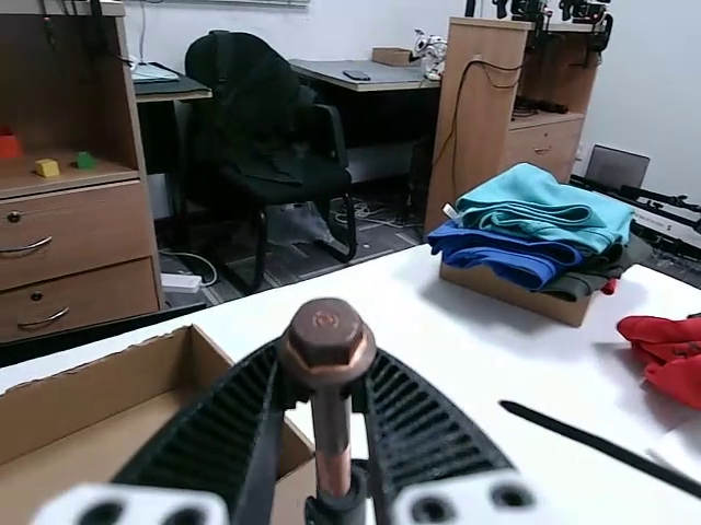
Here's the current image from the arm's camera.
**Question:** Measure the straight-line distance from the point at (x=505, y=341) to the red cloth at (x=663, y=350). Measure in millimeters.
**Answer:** approximately 115mm

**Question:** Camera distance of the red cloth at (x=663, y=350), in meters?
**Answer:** approximately 0.380m

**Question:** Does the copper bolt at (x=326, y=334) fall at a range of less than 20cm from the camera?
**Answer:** yes

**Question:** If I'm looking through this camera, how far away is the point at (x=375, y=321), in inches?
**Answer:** approximately 17.5in

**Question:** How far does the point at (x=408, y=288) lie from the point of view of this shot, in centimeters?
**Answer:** approximately 49.6cm

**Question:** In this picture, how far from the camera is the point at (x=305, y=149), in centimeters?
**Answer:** approximately 165.9cm

